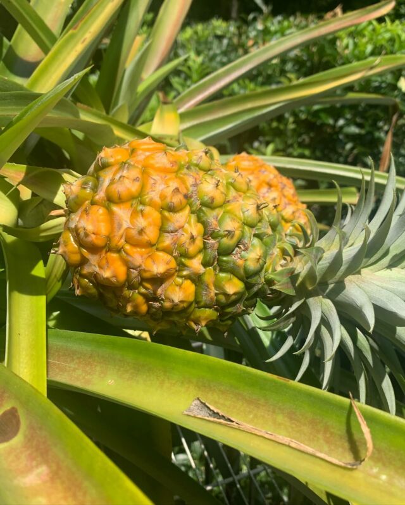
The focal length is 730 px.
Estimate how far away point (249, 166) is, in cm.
59.2
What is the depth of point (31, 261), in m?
0.463
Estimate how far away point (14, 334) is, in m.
0.428
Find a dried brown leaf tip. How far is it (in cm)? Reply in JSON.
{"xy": [295, 444], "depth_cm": 37.6}
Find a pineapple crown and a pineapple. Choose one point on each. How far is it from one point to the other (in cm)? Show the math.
Pineapple crown: at (349, 293), depth ≈ 45.2 cm
Pineapple: at (176, 236), depth ≈ 43.7 cm
Gap across the image ≈ 11.2 cm
Depth gap = 45.2 - 43.7 = 1.5 cm
Distance = sqrt(gap across the image^2 + depth gap^2) = sqrt(11.2^2 + 1.5^2) = 11.3 cm
